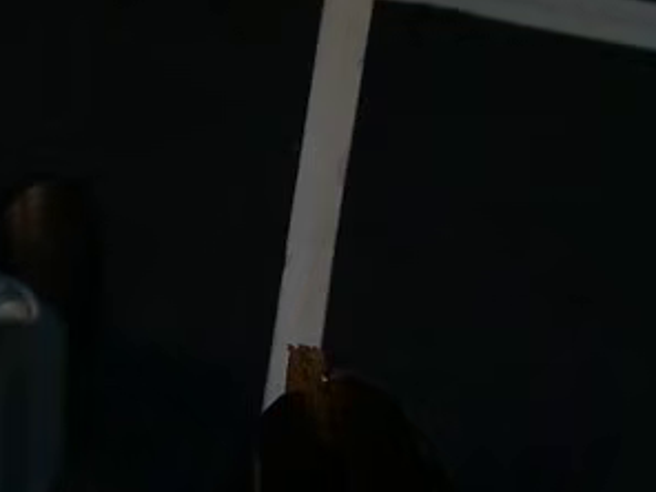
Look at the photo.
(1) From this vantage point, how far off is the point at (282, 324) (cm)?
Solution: Depth: 64.5 cm.
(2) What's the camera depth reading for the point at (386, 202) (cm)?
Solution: Roughly 65.0 cm.
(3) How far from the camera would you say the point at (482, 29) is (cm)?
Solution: Its depth is about 65.1 cm.
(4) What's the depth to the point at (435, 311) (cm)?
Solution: The depth is 66.4 cm.
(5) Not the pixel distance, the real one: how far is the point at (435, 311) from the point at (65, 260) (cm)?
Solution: Somewhere around 26.9 cm.
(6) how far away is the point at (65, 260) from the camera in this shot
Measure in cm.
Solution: That's 61.0 cm.
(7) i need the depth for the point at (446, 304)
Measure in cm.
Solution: That's 66.5 cm.
